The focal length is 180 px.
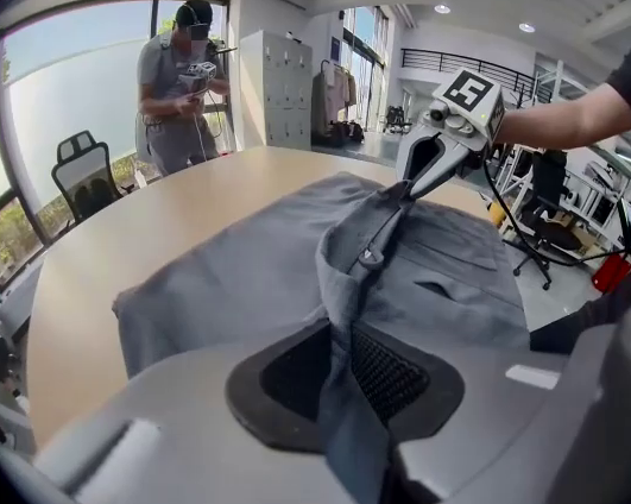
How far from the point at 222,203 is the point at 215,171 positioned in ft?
0.894

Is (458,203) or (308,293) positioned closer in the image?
(308,293)

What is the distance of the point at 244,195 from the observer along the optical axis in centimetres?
38.8

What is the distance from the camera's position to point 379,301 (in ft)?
0.595

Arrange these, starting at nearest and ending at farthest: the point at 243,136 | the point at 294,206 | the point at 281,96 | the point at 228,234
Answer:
the point at 228,234, the point at 294,206, the point at 281,96, the point at 243,136

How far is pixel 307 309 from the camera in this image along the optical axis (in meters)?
0.180

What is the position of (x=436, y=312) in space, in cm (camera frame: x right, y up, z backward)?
(13.0, -6.9, -16.8)

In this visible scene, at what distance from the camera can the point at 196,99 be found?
1.918ft

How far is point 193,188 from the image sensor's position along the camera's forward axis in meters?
0.442

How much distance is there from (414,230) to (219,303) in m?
0.298

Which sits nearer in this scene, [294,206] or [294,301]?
[294,301]

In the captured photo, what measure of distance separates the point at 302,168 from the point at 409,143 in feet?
1.257

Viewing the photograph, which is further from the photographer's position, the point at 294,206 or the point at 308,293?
the point at 294,206

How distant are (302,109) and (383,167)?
2.198m

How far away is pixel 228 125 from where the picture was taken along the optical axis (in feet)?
6.668

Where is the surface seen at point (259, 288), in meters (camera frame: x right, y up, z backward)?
(-0.060, -0.039, -0.192)

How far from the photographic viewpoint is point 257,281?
0.644 feet

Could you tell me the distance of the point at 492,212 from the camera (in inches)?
54.41

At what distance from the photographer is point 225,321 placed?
0.168 m

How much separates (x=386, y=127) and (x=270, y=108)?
222.74 inches

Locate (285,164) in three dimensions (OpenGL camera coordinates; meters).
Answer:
(-0.105, 0.292, -0.563)

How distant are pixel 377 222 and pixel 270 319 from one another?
0.165m

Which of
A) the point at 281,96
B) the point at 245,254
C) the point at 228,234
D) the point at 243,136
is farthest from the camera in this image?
the point at 243,136
